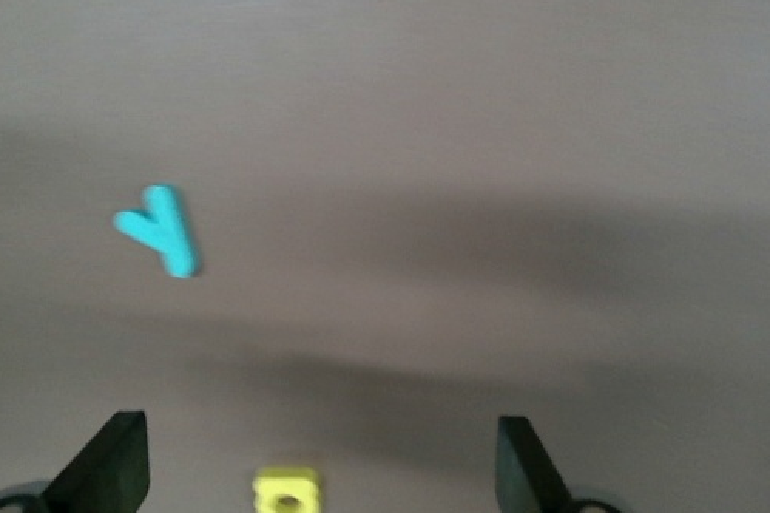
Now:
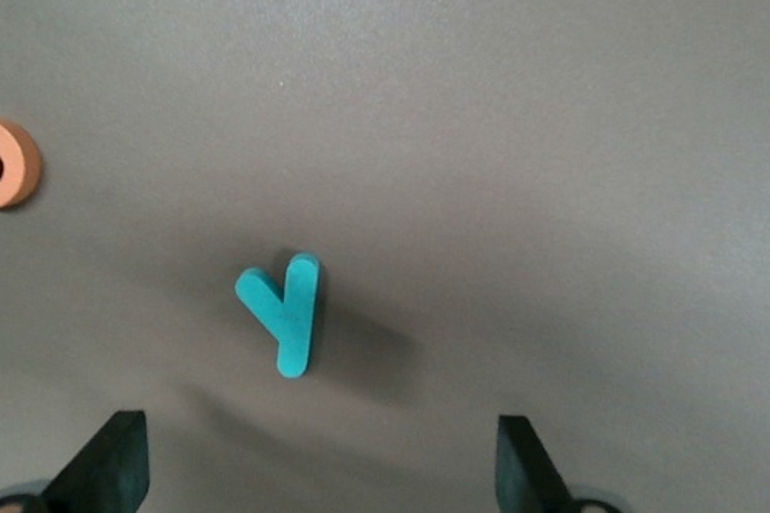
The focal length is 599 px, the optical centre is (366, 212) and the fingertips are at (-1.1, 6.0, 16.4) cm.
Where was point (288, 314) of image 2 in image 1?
[162, 230]
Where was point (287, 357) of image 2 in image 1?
[173, 262]
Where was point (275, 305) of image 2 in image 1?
[149, 226]
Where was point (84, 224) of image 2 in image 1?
[9, 223]
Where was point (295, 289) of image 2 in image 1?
[161, 211]
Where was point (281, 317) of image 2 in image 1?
[158, 234]
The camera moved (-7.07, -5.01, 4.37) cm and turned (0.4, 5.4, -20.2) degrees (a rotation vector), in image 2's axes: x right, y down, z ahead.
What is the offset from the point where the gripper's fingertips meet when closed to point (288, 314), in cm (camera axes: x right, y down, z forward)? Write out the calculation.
Match in image 1: (162, 230)
Lens distortion: small
With the camera's turn undone = (162, 230) rotated by (-0.4, -5.4, 20.2) degrees = (104, 151)
Parallax in x = 104 − 288 = -184 px
Pixels from centre = 104 − 366 = -262 px
Depth = (focal length × move right − pixels from centre × move ahead) / parallax = (599 × (-7.07) − (-262) × 4.37) / (-184) = (-4234.93 − (-1144.94)) / (-184) = -3089.99 / (-184) = 16.8 cm
Right of the camera = (x − centre x) × depth / focal length = (288 − 366) × 16.8 / 599 = -2.2 cm
Down from the camera = (y − centre y) × depth / focal length = (314 − 212) × 16.8 / 599 = 2.9 cm
From the fingertips = (right, down, depth) − fingertips = (-2.2, 2.9, 16.8) − (-1.1, 6.0, 16.4) = (-1.1, -3.1, 0.4) cm
Between the fingers? no
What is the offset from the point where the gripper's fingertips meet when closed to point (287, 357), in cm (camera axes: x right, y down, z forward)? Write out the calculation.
Match in image 1: (173, 262)
Lens distortion: small
With the camera's turn undone = (173, 262) rotated by (-0.4, -5.4, 20.2) degrees = (103, 186)
Parallax in x = 103 − 287 = -184 px
Pixels from centre = 103 − 366 = -263 px
Depth = (focal length × move right − pixels from centre × move ahead) / parallax = (599 × (-7.07) − (-263) × 4.37) / (-184) = (-4234.93 − (-1149.31)) / (-184) = -3085.62 / (-184) = 16.8 cm
Right of the camera = (x − centre x) × depth / focal length = (287 − 366) × 16.8 / 599 = -2.2 cm
Down from the camera = (y − centre y) × depth / focal length = (357 − 212) × 16.8 / 599 = 4.1 cm
From the fingertips = (right, down, depth) − fingertips = (-2.2, 4.1, 16.8) − (-1.1, 6.0, 16.4) = (-1.1, -1.9, 0.4) cm
Between the fingers? no
